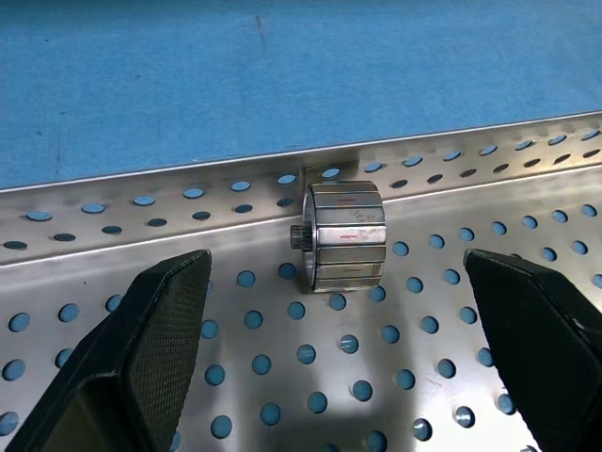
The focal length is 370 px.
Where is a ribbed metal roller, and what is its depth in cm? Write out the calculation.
Pixel: (341, 234)
Opposite edges: (336, 182), (340, 290)
Apparent size = √((340 − 336)² + (290 − 182)²) = 108 px
Actual size ≈ 3.4 cm
Distance from the camera = focal length × actual size ÷ apparent size = 370 × 3.4 ÷ 108 = 11.6 cm
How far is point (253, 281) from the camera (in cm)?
13.1
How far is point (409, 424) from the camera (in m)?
0.114
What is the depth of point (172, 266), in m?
0.083
